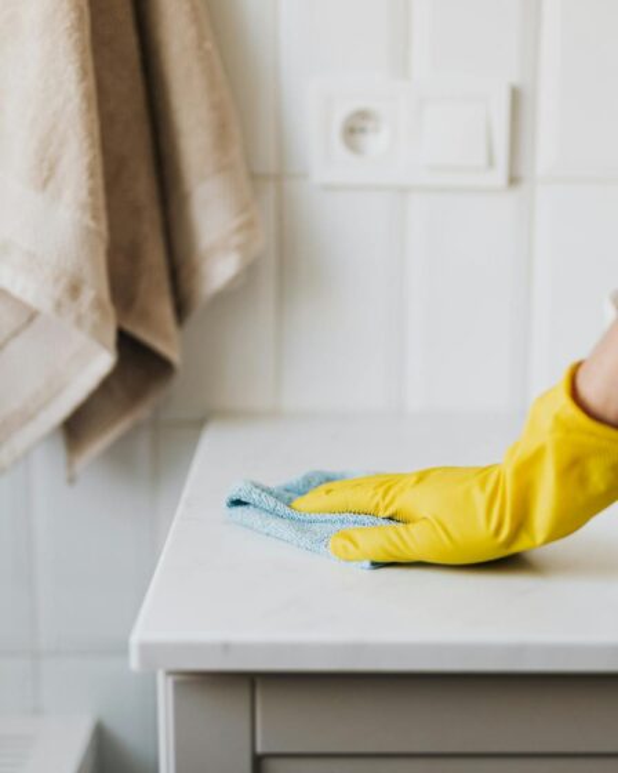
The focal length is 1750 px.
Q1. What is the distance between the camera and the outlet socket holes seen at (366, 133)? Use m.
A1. I'd say 1.376 meters.

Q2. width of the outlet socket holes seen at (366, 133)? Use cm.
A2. Looks like 3.9 centimeters.

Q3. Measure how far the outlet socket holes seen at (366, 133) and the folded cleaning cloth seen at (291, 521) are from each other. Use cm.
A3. Estimated: 40.7 centimeters.

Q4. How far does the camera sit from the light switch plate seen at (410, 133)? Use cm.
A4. It's about 137.3 centimeters away.

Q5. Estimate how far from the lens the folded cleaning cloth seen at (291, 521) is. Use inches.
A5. Somewhere near 42.9 inches.

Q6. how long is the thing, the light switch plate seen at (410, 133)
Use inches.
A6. Approximately 6.1 inches.

